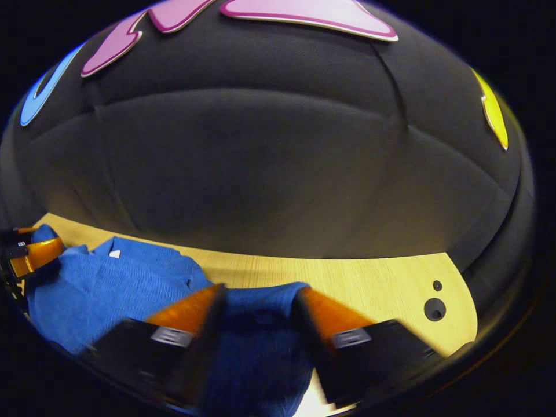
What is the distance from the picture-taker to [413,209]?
0.217 metres

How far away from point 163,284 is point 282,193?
0.177 m

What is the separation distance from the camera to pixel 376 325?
2.68 inches

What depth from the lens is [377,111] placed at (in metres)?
0.135

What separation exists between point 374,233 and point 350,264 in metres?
0.062

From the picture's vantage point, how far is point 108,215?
20.9 cm

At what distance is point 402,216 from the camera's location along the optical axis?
0.737 ft

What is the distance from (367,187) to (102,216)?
406 millimetres

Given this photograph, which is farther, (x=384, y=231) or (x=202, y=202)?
(x=384, y=231)

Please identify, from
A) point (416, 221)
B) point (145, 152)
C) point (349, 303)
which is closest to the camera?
point (145, 152)

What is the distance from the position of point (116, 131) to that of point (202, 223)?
177 millimetres

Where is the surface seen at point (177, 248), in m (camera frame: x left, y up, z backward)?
(0.150, -0.068, -0.243)

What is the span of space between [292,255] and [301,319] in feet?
0.526

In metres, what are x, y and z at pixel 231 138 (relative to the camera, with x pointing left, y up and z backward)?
(0.041, 0.073, -0.155)

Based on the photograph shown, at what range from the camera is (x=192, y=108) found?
5.17 inches

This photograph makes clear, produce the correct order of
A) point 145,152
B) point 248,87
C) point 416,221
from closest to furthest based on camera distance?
point 248,87
point 145,152
point 416,221

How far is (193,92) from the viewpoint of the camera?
12.1 cm

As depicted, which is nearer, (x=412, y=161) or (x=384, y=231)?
(x=412, y=161)

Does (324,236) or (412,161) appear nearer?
(412,161)

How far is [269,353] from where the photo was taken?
10.9 cm

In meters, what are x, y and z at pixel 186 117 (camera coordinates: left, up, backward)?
(0.082, 0.097, -0.137)

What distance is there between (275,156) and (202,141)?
0.071 m

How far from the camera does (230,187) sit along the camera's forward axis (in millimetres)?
190
